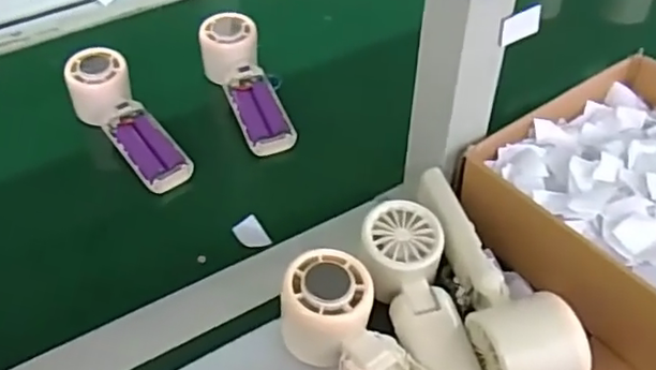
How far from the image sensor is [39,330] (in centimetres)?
60.1

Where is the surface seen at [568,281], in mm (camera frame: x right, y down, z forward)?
(159, 63, 455)

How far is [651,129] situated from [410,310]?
251mm

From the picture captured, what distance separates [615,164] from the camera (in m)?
0.485

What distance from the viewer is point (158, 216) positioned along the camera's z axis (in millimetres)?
709

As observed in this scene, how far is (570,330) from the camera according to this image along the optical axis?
0.403 m

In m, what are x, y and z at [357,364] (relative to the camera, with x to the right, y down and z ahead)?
(0.016, 0.106, 0.399)

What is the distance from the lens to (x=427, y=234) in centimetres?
44.6

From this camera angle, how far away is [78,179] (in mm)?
626

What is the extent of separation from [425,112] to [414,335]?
0.529ft

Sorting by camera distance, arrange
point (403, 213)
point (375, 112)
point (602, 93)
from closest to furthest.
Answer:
1. point (403, 213)
2. point (602, 93)
3. point (375, 112)

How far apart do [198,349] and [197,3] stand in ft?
1.661

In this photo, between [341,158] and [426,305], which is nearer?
[426,305]

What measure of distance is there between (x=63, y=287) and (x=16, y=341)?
0.066 meters

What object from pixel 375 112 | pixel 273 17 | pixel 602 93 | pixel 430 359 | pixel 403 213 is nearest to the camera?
pixel 430 359

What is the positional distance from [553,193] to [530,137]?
0.063 meters

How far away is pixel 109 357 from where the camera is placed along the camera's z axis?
433mm

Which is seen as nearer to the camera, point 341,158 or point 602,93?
point 602,93

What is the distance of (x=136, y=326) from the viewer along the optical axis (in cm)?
45.4

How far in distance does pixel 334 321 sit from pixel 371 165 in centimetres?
30.7

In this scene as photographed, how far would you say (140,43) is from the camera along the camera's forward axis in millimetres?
809

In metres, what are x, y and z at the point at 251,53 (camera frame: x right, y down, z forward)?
(-0.078, -0.133, 0.640)

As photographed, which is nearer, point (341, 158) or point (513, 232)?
point (513, 232)
